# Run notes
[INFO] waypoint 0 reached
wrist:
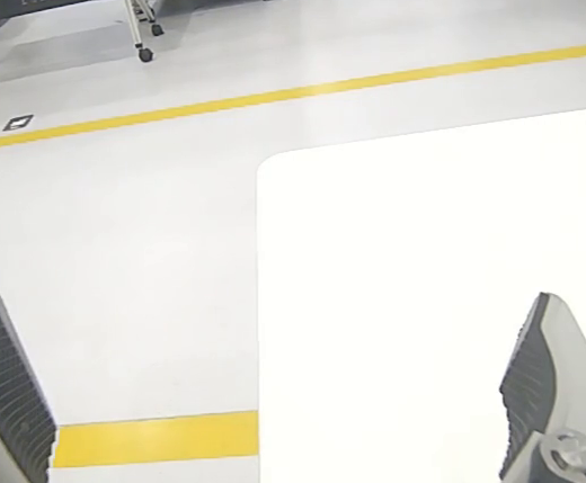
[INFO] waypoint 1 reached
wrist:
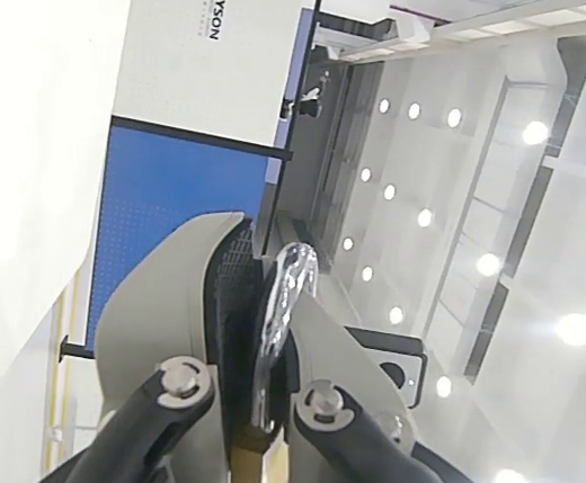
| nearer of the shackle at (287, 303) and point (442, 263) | shackle at (287, 303) |
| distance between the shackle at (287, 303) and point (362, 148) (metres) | 7.9 |
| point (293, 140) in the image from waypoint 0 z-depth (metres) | 2.0 |
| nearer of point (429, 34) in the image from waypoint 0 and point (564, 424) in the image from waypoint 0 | point (564, 424) in the image from waypoint 0 |
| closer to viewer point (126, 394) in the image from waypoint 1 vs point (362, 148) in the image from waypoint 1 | point (126, 394) in the image from waypoint 1 |
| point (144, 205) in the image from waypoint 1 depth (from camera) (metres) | 3.2 |
